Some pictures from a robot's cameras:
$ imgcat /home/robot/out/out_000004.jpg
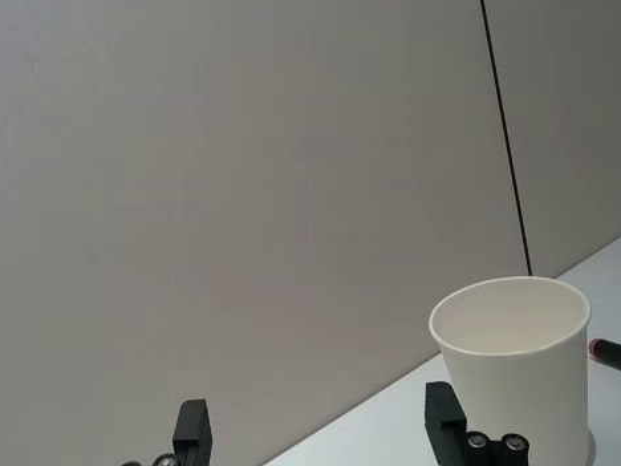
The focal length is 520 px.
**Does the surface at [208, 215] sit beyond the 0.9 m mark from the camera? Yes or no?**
No.

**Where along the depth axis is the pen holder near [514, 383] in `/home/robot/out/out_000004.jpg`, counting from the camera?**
0.279 m.

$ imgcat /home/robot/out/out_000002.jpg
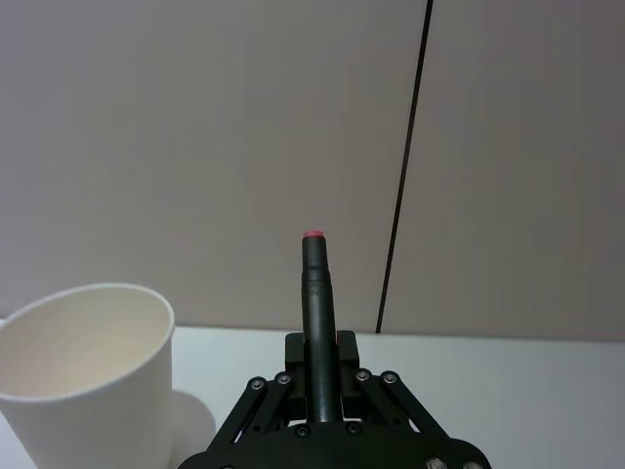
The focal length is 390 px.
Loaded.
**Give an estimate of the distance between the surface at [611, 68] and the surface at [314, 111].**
0.209 m.

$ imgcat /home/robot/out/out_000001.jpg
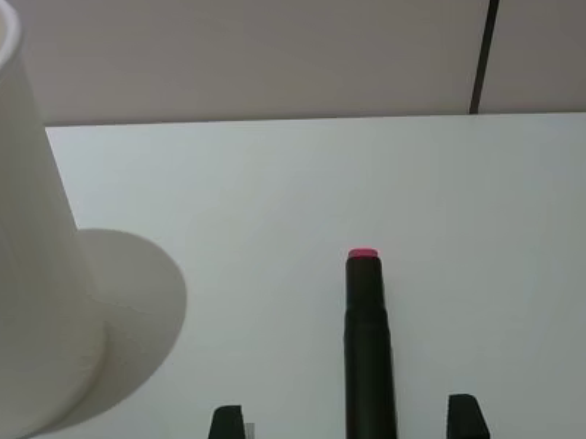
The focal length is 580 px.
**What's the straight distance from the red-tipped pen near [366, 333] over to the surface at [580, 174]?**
0.142 m.

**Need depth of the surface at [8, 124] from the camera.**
0.137 m.

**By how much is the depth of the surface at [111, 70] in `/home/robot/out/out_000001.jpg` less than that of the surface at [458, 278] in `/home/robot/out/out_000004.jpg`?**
0.196 m.

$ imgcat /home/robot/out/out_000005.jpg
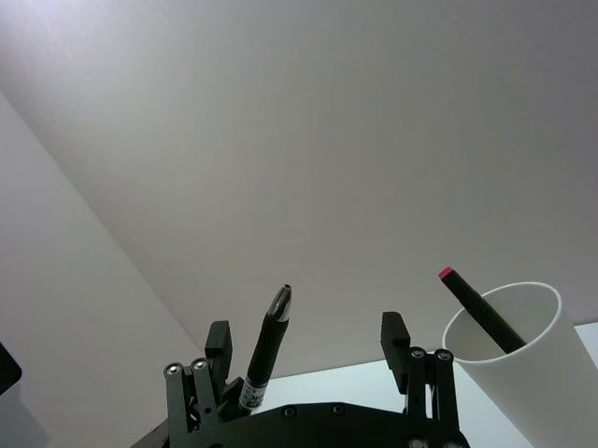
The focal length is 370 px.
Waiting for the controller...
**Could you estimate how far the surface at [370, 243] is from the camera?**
0.473 m.

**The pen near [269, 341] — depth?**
0.168 m.

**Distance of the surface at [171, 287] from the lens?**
0.868 m.

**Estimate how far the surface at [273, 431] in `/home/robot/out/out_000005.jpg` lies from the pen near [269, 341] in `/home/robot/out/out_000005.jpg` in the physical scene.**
0.061 m.

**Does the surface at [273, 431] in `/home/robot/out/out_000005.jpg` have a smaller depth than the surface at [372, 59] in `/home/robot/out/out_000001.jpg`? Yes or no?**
Yes.

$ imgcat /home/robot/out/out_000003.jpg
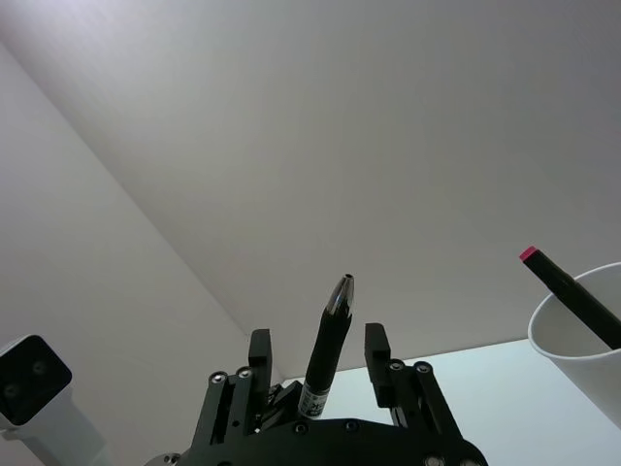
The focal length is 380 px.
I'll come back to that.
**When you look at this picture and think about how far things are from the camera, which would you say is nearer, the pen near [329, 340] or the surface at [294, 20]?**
The pen near [329, 340].

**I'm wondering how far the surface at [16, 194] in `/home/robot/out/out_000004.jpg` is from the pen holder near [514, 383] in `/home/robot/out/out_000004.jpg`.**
0.304 m.

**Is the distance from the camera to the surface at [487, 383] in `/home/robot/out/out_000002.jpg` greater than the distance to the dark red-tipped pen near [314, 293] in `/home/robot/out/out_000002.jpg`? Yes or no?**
Yes.

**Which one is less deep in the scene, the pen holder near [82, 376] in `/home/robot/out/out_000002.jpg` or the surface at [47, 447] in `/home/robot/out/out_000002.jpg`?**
The surface at [47, 447] in `/home/robot/out/out_000002.jpg`.

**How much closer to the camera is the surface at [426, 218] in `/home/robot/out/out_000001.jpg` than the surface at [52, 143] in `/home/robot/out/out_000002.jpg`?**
0.057 m.

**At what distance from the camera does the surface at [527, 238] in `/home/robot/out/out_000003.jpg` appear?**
0.377 m.

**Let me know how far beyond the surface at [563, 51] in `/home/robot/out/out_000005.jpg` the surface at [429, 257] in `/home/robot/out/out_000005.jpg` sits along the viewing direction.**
0.154 m.

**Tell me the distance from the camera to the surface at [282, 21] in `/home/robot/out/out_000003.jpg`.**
0.413 m.

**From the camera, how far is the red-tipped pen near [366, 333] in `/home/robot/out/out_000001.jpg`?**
0.187 m.

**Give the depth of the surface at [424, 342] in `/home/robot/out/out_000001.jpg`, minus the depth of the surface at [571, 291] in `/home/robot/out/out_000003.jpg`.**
-0.051 m.

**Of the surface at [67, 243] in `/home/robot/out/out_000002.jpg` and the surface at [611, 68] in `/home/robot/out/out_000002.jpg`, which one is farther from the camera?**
The surface at [67, 243] in `/home/robot/out/out_000002.jpg`.

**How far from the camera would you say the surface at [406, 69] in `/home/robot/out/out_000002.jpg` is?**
0.273 m.

